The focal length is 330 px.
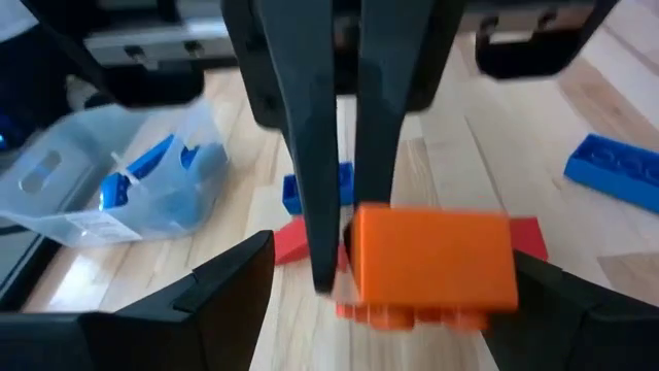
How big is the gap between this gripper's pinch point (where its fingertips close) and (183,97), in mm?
96

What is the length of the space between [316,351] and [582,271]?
17.9cm

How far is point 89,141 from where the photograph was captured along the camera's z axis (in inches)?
15.97

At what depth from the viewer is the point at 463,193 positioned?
0.273m

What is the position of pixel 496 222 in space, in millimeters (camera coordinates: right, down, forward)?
(35, 7, 70)

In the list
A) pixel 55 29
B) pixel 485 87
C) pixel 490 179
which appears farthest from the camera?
pixel 485 87

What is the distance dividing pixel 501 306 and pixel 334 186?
44 mm

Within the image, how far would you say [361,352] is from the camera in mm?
214

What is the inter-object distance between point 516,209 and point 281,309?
192 millimetres

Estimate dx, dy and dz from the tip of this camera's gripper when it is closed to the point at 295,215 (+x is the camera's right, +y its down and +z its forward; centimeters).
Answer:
(-4.4, 0.6, 19.5)

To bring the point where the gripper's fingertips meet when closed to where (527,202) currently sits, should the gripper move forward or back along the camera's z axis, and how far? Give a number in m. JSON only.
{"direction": "forward", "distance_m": 0.143}

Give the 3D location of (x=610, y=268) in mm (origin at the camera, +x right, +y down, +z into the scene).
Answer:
(175, 50, 207)

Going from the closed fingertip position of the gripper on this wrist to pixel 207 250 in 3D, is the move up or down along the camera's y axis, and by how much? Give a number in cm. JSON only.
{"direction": "down", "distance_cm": 3.8}

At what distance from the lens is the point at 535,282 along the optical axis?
70 millimetres

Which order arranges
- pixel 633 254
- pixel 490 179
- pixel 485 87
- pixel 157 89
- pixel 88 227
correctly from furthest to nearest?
pixel 485 87, pixel 88 227, pixel 490 179, pixel 633 254, pixel 157 89

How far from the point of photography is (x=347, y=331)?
225 millimetres

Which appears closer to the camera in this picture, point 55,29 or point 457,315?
point 457,315

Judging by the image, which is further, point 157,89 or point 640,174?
point 640,174

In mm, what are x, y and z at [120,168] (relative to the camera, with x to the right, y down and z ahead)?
(-275, -27, 430)

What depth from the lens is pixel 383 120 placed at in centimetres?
8.5

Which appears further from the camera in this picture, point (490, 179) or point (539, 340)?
point (490, 179)

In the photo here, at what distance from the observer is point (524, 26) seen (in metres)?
0.115

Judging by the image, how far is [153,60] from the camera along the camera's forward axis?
4.80 inches

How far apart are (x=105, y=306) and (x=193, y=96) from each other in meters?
0.254

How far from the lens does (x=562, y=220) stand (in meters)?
0.236

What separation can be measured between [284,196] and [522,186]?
19.6cm

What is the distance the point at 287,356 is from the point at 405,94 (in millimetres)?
202
